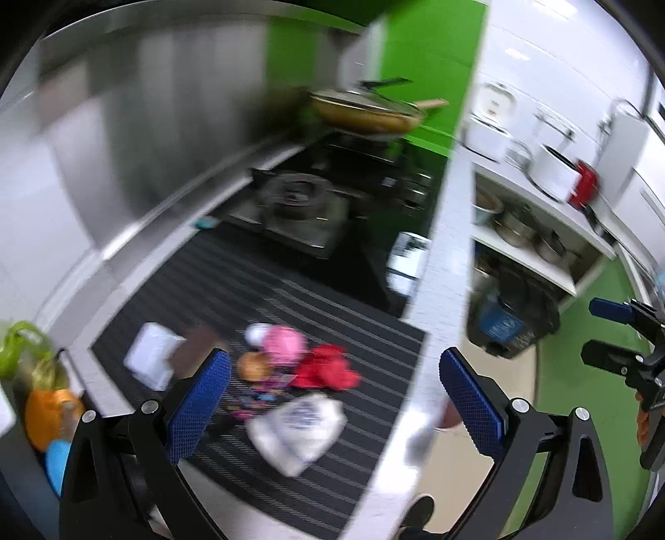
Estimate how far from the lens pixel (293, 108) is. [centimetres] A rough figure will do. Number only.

59

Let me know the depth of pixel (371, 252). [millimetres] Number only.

412

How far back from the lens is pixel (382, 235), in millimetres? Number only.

442

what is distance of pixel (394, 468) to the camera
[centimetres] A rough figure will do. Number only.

22

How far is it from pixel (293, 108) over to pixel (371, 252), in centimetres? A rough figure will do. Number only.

50

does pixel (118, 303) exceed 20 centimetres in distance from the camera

Yes

